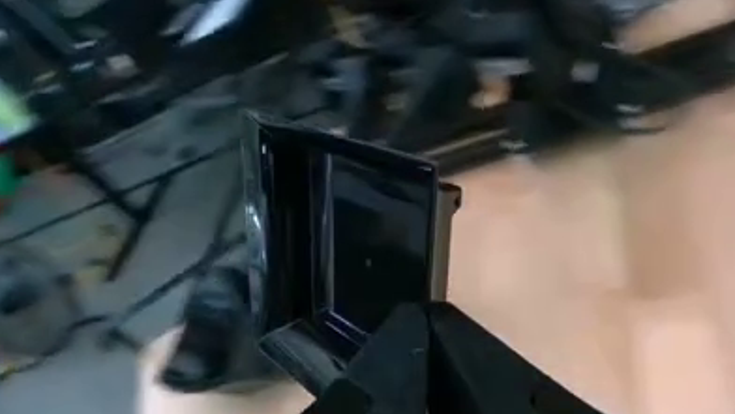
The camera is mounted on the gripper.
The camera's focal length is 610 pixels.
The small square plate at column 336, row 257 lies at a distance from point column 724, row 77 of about 51.6 cm.
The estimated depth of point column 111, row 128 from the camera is 455.4 cm.
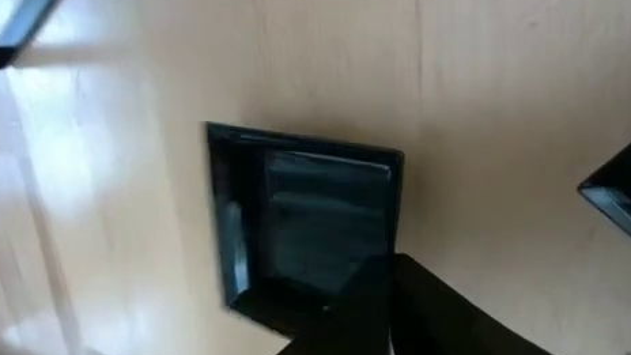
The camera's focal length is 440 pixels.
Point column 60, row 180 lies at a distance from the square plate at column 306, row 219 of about 13.3 cm.
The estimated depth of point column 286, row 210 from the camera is 13.1 cm.
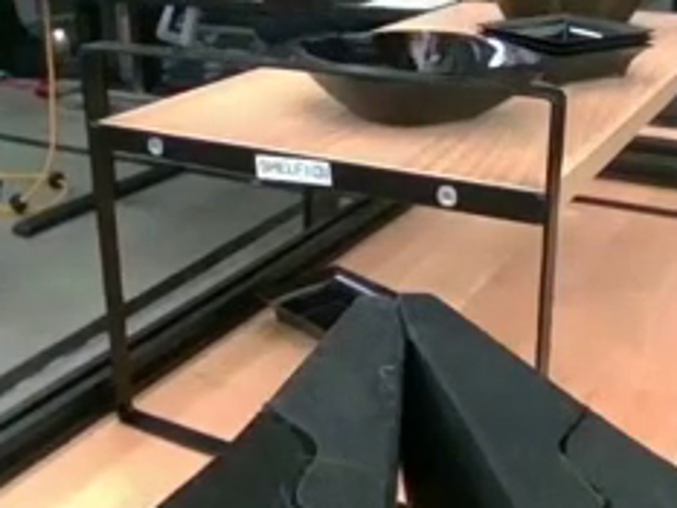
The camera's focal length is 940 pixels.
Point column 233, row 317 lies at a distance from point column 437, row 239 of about 17.9 cm.
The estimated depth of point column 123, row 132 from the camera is 39.8 cm.
